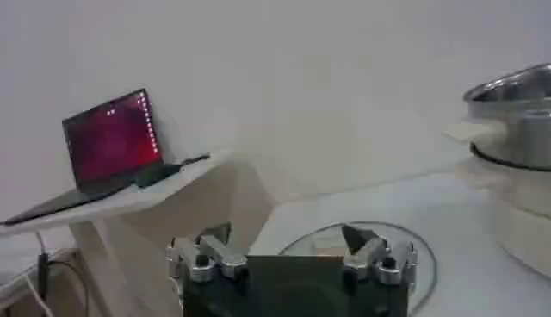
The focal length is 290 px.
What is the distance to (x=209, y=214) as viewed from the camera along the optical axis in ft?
3.12

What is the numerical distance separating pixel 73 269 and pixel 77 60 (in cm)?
84.7

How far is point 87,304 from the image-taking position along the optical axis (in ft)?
3.94

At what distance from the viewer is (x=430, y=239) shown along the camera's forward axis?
467 mm

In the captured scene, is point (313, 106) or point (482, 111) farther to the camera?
point (313, 106)

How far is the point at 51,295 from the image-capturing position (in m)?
1.14

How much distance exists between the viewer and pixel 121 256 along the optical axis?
114.6 centimetres

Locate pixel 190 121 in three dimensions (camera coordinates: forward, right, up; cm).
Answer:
(89.6, -27.0, 13.0)

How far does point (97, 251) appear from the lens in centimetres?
96.2

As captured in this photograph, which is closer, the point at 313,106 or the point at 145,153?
the point at 313,106

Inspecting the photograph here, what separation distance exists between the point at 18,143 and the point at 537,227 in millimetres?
1652

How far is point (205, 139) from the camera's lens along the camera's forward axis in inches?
35.15

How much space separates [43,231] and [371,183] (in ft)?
4.44

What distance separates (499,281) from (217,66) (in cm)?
77.9

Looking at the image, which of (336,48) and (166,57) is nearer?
(336,48)

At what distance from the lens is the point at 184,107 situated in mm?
892

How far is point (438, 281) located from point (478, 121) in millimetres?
211

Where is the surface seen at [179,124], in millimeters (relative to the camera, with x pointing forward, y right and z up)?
(912, -311, 121)

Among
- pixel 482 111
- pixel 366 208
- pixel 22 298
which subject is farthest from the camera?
pixel 22 298

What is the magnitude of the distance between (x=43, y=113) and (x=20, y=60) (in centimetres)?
20.9

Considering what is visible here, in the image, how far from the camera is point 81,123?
3.361ft

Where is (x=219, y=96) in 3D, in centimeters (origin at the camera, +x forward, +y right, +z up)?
(84.5, -17.0, 19.4)

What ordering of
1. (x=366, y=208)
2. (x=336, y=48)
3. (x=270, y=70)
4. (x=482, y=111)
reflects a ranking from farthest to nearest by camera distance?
(x=270, y=70), (x=336, y=48), (x=366, y=208), (x=482, y=111)
